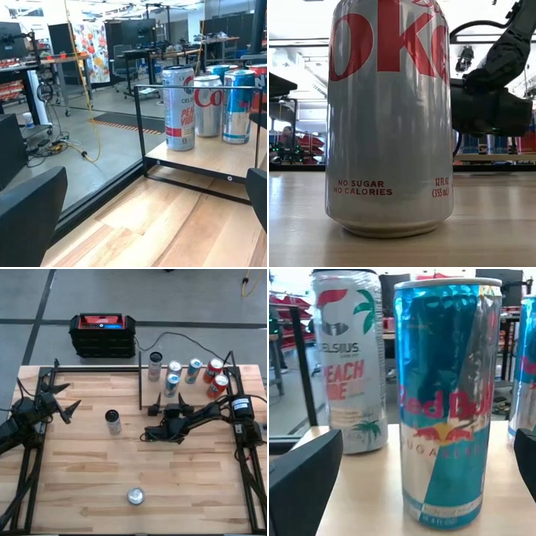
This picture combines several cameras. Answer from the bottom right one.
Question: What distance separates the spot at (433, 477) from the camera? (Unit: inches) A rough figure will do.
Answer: 5 inches

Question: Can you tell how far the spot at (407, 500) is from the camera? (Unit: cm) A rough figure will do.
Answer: 15 centimeters

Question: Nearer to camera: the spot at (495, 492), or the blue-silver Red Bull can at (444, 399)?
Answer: The blue-silver Red Bull can at (444, 399)

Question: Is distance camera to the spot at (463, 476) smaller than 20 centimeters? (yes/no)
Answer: Yes

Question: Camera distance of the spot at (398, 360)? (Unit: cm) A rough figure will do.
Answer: 12 centimeters

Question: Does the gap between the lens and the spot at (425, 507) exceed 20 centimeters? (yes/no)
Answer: No

